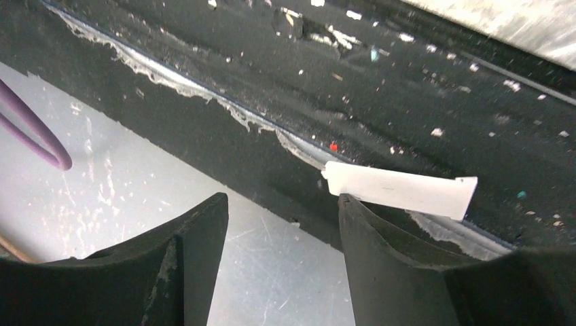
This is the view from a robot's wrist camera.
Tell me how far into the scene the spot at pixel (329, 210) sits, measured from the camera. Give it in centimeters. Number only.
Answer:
16.0
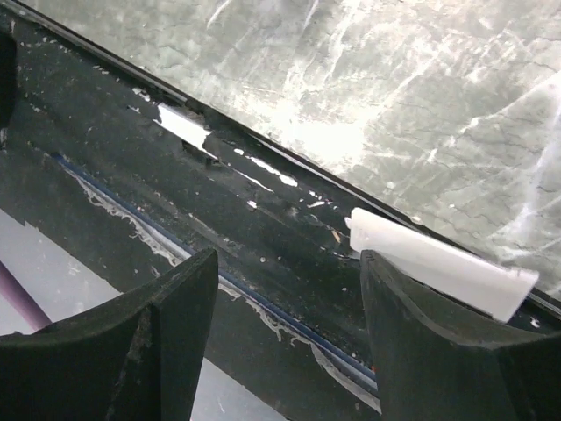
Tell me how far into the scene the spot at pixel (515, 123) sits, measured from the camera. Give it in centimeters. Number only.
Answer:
11.3
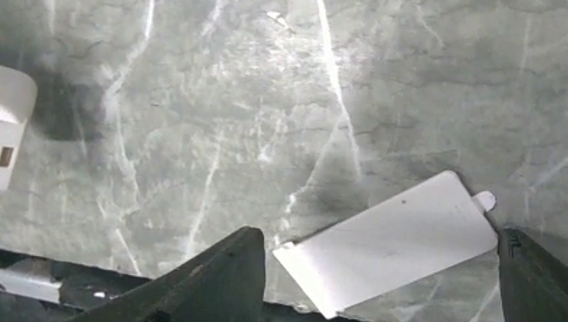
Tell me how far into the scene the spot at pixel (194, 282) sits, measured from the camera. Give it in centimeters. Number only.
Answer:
10.6
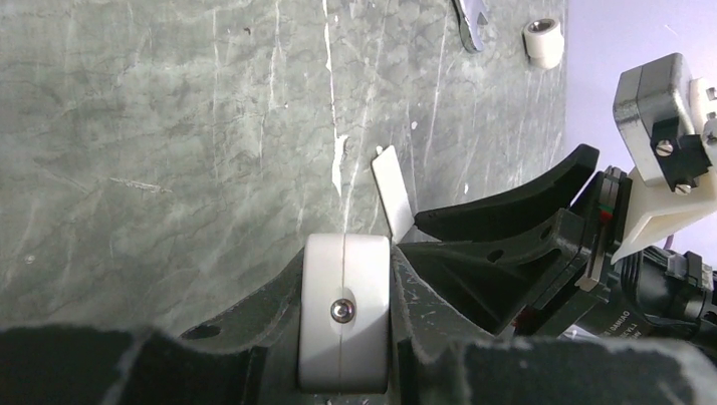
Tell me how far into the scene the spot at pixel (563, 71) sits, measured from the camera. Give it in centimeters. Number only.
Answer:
66.1
